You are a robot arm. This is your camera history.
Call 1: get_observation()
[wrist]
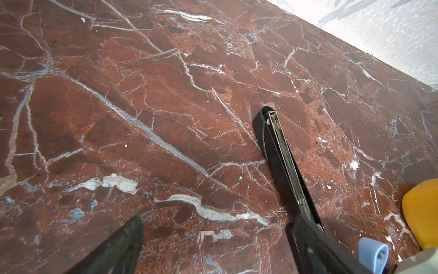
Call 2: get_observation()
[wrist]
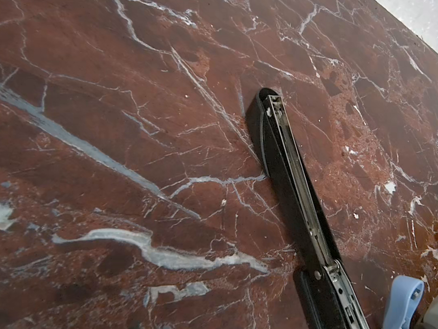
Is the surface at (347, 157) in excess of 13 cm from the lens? Yes
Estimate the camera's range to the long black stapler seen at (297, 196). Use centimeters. 19.7
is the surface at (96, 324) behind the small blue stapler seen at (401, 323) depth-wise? No
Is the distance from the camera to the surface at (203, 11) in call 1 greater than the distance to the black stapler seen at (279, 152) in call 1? Yes
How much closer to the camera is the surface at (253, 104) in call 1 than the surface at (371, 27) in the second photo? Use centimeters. 18.3
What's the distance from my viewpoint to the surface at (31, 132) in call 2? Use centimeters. 18.0
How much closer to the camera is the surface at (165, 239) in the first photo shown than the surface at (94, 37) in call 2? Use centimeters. 7.9
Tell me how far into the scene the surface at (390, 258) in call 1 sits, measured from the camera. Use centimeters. 20.6
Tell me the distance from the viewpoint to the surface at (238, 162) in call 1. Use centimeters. 19.4
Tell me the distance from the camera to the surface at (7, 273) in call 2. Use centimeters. 14.9
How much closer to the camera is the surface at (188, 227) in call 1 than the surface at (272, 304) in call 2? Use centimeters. 3.3
